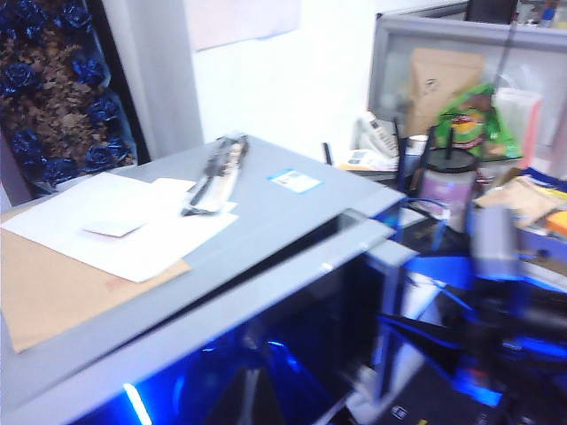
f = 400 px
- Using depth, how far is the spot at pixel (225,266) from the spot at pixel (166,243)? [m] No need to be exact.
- 0.07 m
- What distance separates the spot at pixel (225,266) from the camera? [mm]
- 380 mm
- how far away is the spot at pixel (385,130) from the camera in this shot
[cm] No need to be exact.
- 121 cm
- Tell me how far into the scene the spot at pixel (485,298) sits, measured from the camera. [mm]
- 351 mm
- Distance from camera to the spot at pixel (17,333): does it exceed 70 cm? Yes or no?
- No
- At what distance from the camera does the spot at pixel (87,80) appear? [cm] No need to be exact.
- 67 cm
